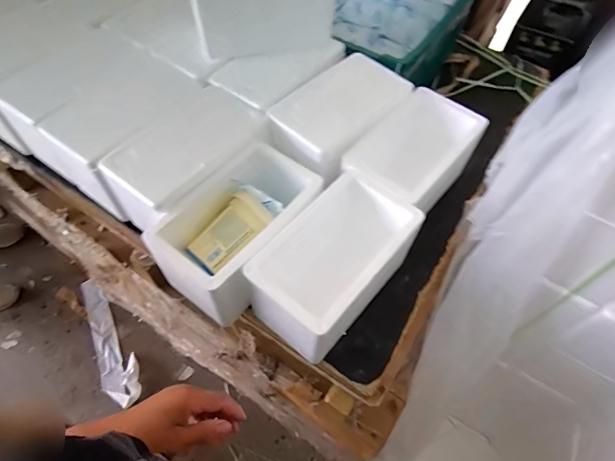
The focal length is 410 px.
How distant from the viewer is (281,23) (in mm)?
780

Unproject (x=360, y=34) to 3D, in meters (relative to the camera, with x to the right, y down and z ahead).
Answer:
(0.129, -0.480, 1.002)

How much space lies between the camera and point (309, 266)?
58.4 cm

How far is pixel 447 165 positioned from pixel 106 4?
31.21 inches

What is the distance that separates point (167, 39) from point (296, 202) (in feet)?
1.595

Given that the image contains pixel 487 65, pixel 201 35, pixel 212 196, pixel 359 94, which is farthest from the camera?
pixel 487 65

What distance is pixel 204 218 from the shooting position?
2.188 feet

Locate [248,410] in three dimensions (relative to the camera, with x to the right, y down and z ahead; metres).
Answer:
(-0.189, 0.583, 1.321)

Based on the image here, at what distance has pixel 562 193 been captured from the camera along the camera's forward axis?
445 millimetres

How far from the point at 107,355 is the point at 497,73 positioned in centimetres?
146.3

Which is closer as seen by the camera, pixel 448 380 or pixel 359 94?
pixel 448 380

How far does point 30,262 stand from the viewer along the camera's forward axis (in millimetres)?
1540

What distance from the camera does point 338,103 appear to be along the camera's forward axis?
800mm

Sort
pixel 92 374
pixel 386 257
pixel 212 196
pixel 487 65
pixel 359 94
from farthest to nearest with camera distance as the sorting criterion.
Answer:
pixel 92 374 → pixel 487 65 → pixel 359 94 → pixel 212 196 → pixel 386 257

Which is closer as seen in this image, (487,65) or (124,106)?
(124,106)

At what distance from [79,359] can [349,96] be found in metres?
1.286

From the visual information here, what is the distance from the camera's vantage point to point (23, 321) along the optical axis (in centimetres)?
145.7

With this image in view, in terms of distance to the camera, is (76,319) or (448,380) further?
(76,319)

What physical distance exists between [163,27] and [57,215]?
486 millimetres

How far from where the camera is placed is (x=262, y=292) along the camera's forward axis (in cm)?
56.7

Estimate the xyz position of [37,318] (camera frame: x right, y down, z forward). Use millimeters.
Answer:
(-971, 317, 1468)

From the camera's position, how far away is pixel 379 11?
39.77 inches

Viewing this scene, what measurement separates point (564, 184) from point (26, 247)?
1.774 m
